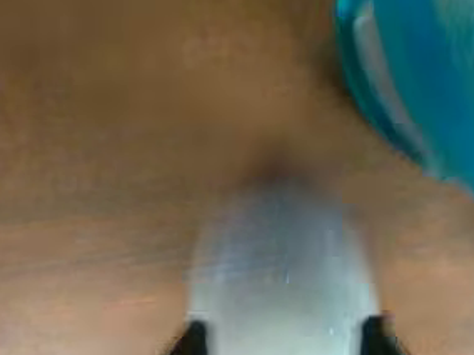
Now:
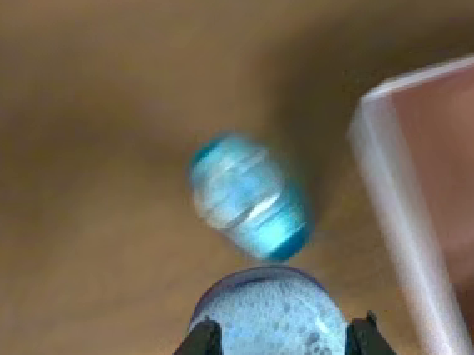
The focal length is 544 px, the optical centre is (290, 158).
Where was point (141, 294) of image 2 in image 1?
[158, 200]
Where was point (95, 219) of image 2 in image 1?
[82, 57]
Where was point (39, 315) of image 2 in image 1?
out of view
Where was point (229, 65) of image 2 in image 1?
out of view
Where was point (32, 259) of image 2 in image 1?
out of view
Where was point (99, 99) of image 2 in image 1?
out of view
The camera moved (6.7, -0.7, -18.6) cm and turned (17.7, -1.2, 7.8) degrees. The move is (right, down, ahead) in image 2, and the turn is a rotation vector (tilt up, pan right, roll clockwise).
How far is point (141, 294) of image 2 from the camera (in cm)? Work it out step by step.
In image 1: (158, 200)
Lens distortion: small
Corrected for the turn = (158, 200) rotated by (-17.7, 1.2, -7.8) degrees = (179, 397)
Disparity in y = 397 - 294 = 103 px
Pixels from centre = 397 - 158 = 239 px
Depth = (focal length * move down - pixels from centre * move ahead) / disparity = (544 * (-0.7) - 239 * (-18.6)) / 103 = (-380.8 - (-4445.4)) / 103 = 4064.6 / 103 = 39.5 cm
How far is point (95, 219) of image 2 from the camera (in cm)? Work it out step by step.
In image 1: (82, 57)
Lens distortion: small
Corrected for the turn = (82, 57) rotated by (-17.7, 1.2, -7.8) degrees = (95, 254)
Disparity in y = 254 - 219 = 35 px
Pixels from centre = 254 - 158 = 96 px
Depth = (focal length * move down - pixels from centre * move ahead) / disparity = (544 * (-0.7) - 96 * (-18.6)) / 35 = (-380.8 - (-1785.6)) / 35 = 1404.8 / 35 = 40.1 cm
